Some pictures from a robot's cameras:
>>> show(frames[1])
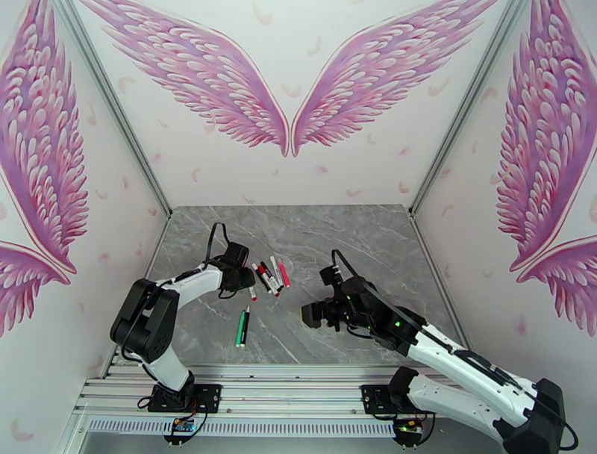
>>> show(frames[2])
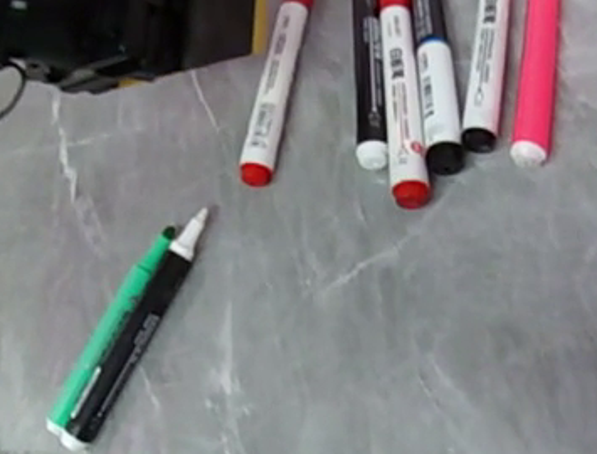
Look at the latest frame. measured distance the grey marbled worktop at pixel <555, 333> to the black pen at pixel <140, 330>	196 millimeters.
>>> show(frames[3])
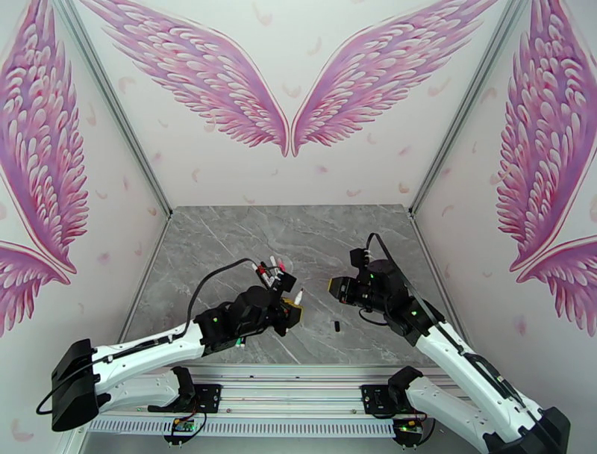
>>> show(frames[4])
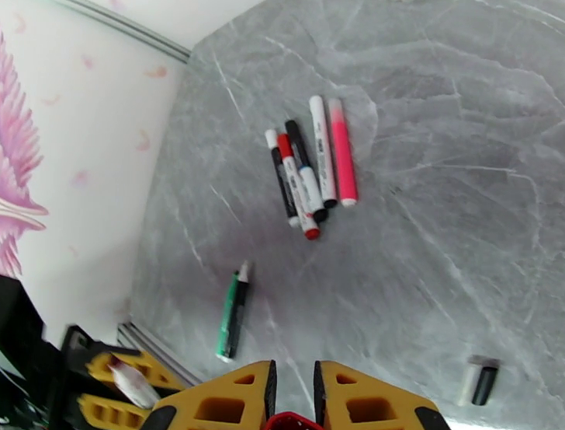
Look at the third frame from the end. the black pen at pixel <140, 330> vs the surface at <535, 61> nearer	The surface at <535, 61>.
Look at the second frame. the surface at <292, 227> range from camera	334 millimeters.
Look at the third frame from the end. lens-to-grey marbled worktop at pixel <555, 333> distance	257 millimeters.
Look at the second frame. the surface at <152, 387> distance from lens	337 millimeters.
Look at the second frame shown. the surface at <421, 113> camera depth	310 millimeters.
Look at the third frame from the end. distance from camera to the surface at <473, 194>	296 millimeters.
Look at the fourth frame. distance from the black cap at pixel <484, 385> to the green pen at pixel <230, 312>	311 millimeters.
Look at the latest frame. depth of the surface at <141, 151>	749 millimeters.
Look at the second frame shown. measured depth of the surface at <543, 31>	297 millimeters.
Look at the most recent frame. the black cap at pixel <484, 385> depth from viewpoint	189 millimeters.
